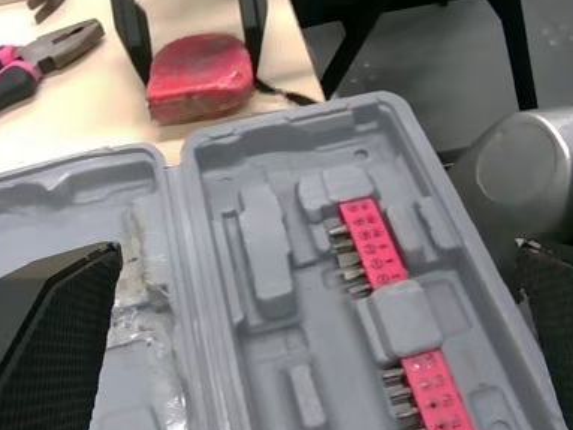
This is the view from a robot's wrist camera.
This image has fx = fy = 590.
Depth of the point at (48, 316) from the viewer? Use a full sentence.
The distance from the camera to the point at (48, 316) is 2.8 inches.
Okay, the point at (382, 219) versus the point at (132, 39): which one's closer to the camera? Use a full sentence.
In the comparison between the point at (382, 219) and the point at (132, 39), the closer to the camera is the point at (382, 219).
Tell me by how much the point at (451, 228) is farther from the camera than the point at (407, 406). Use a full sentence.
The depth offset of the point at (451, 228) relative to the point at (407, 406) is 1.4 inches.
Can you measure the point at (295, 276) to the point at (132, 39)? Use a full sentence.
The point at (295, 276) and the point at (132, 39) are 6.6 inches apart.
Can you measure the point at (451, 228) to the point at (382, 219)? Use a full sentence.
Measured point to point, the point at (451, 228) and the point at (382, 219) are 1.2 inches apart.
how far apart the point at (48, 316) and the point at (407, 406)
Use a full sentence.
Measured in 3D, the distance from the point at (48, 316) to the point at (407, 406) is 7.0 inches.
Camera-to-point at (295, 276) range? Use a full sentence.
The distance from the camera to the point at (295, 276) is 10.1 inches.
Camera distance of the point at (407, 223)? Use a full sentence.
The camera is separated from the point at (407, 223) by 10.3 inches.
